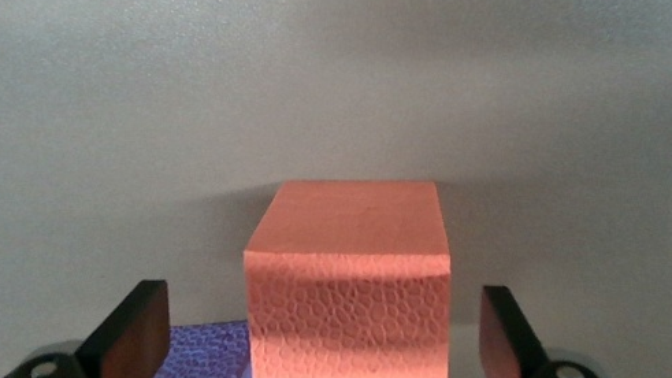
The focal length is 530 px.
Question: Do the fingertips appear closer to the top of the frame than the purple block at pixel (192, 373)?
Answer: Yes.

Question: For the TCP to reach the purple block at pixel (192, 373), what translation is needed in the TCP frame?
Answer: Left: 0.053 m; down: 0.040 m; forward: 0.032 m.

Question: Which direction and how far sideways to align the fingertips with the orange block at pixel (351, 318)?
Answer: Right: 0.008 m.

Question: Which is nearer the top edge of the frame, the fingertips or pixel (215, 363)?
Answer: The fingertips.

